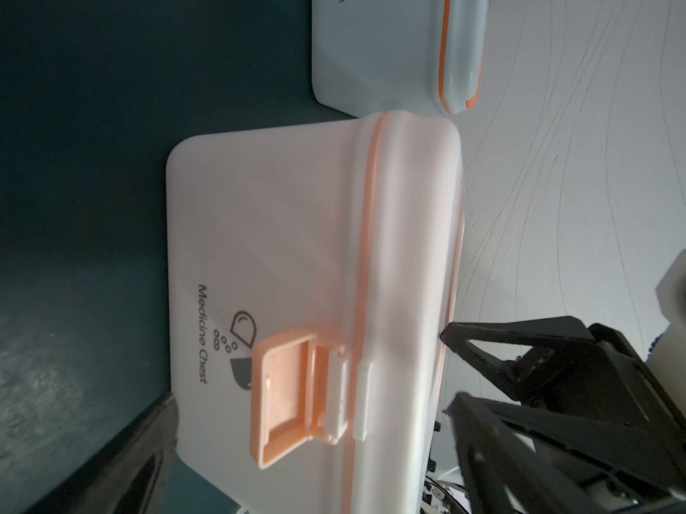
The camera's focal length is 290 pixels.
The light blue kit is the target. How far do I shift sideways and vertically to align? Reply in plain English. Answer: 6.4 cm to the right and 11.4 cm up in the gripper's own frame.
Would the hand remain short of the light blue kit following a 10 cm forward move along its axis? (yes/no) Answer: yes
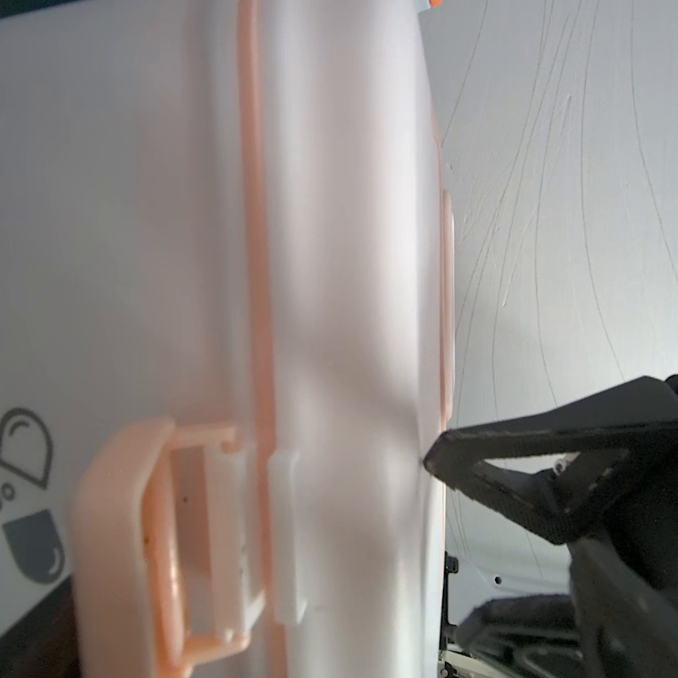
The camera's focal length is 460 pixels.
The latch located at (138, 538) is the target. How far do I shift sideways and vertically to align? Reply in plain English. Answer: 3.0 cm to the left and 3.1 cm up in the gripper's own frame.
